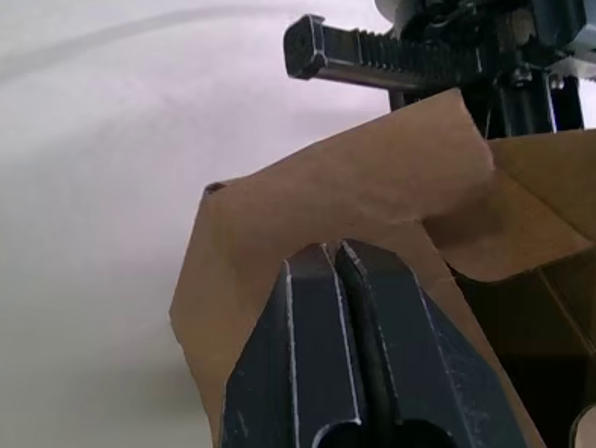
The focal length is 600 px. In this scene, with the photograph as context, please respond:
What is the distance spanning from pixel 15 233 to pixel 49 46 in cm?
6.5

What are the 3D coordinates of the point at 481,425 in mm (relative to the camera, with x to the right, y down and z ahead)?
(19, 21, 60)

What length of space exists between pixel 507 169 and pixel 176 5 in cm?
13.7

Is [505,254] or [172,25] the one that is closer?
[505,254]

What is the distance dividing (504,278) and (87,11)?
15.8cm

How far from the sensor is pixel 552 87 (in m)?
0.16

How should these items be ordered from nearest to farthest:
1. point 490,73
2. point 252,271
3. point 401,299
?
point 401,299 → point 252,271 → point 490,73

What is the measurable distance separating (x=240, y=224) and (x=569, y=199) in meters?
0.06

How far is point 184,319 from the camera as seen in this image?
0.14 metres

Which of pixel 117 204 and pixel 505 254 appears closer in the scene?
pixel 505 254

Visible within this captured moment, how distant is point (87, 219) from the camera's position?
166mm

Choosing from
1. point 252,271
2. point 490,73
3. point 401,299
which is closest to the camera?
point 401,299

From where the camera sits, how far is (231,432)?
2.41 inches

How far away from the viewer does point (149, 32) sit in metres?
0.20

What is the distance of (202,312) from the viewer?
12.5 centimetres

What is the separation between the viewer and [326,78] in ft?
0.44

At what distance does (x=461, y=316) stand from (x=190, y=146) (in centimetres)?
11.3

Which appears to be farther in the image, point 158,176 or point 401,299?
point 158,176

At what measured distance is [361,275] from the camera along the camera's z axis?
0.08 m

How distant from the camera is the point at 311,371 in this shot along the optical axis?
2.55 inches

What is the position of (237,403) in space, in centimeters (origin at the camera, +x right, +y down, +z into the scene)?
(-0.7, 2.0, 6.4)

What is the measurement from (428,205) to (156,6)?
0.14 meters

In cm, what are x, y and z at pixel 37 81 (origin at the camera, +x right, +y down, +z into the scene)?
(-8.0, -4.3, 18.0)
